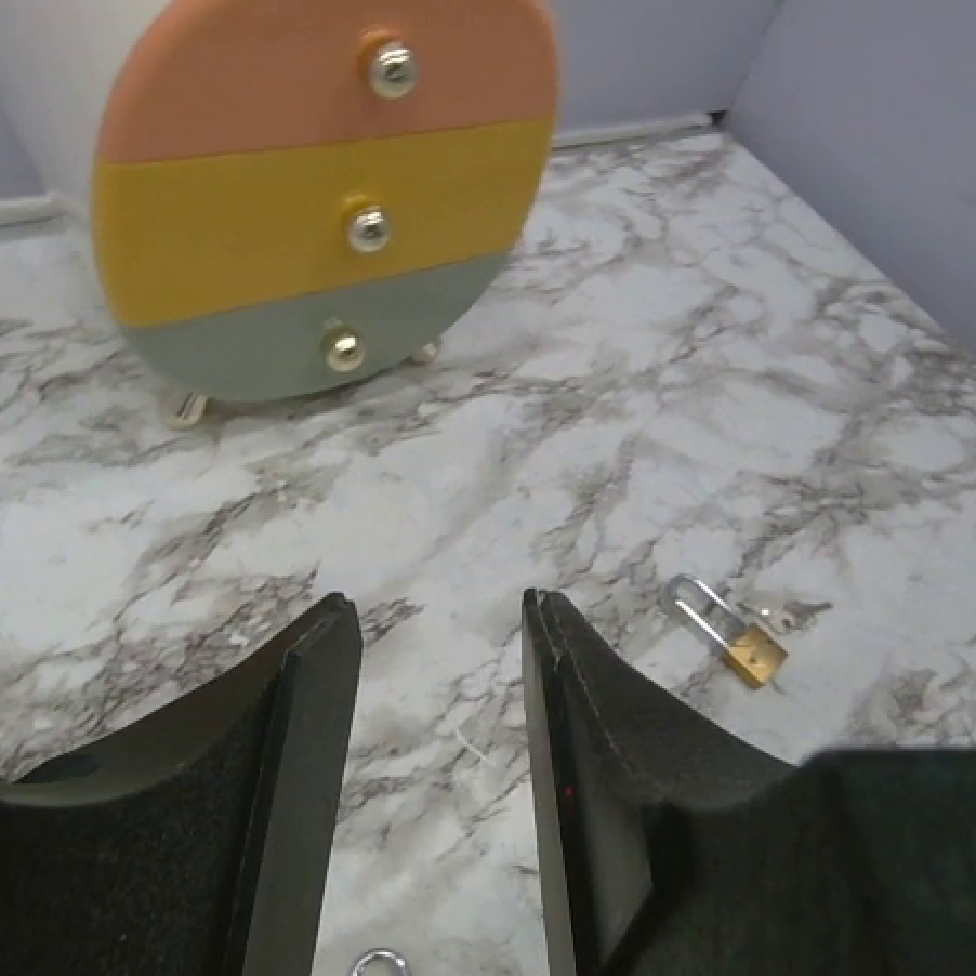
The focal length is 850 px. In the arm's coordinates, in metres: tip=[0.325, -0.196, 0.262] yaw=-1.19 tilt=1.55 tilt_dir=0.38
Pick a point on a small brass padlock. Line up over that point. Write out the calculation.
Small brass padlock: at (754, 654)
Spot straight below the gripper: (313, 926)
Error right in the image: about 0.218 m
Error up in the image: about 0.142 m
Image right, in the arm's axes = (cos(yaw), sin(yaw)) = (cos(-1.19), sin(-1.19)) = (0.372, -0.928)
Image up, in the arm's axes = (-sin(yaw), cos(yaw)) = (0.928, 0.372)
Move = error right * image right + error up * image up = 0.218 * (0.372, -0.928) + 0.142 * (0.928, 0.372) = (0.213, -0.149) m
New position = tip + move = (0.325, -0.196) + (0.213, -0.149) = (0.538, -0.345) m
Length of the move = sqrt(0.213^2 + (-0.149)^2) = 0.260 m
Already lined up (within 0.02 m)? 0.260 >= 0.02, so no
